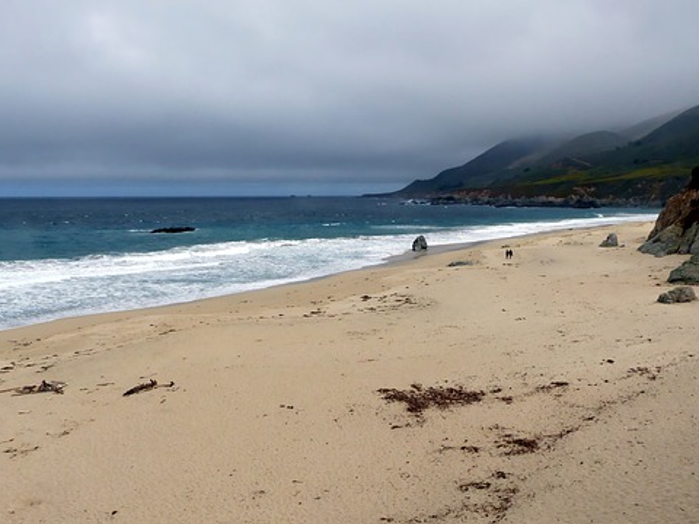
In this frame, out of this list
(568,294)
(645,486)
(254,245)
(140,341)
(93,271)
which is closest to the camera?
(645,486)

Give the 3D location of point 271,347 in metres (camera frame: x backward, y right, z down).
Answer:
(-15.74, -2.06, 2.26)

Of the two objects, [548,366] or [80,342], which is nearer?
[548,366]

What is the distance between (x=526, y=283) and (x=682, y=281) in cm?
604

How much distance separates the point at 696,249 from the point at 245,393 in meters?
25.8

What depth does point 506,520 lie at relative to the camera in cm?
689

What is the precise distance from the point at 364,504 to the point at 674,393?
6023 millimetres

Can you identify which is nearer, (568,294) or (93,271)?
(568,294)

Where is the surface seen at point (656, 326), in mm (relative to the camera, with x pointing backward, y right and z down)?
(-14924, 7854, 1663)

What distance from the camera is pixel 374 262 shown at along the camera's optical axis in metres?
41.2

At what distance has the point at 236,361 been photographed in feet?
47.0

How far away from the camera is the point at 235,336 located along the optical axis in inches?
669

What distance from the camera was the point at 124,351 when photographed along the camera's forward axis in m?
16.1

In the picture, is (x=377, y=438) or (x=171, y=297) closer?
(x=377, y=438)

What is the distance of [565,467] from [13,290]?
29.9m

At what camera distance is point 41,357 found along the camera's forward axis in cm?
1672

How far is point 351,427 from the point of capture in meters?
10.0

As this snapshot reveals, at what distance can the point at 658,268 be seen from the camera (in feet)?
88.5

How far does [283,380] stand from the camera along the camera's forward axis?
41.6ft

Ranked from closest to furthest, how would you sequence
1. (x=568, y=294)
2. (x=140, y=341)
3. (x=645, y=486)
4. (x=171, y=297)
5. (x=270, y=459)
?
(x=645, y=486) → (x=270, y=459) → (x=140, y=341) → (x=568, y=294) → (x=171, y=297)

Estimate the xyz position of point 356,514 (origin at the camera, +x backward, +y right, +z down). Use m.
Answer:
(-7.40, 0.08, 3.17)

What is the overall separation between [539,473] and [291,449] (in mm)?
3747

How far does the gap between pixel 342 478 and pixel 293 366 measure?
220 inches
